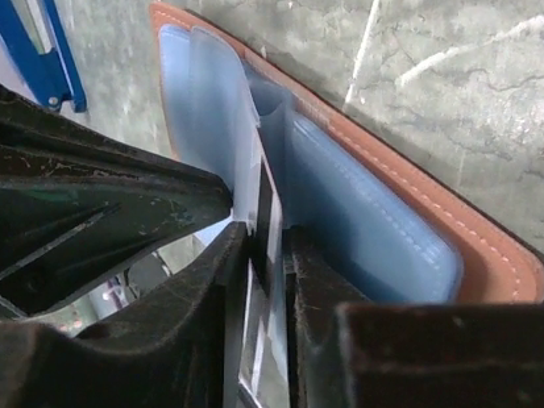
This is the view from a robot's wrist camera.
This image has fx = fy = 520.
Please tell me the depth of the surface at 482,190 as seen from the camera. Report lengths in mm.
approx. 92 mm

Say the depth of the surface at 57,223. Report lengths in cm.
approx. 16.9 cm

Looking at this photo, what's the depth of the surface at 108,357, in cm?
approx. 4.4 cm

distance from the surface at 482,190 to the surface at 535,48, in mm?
approx. 27 mm

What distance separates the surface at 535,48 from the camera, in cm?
approx. 7.5 cm

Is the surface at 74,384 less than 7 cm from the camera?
yes

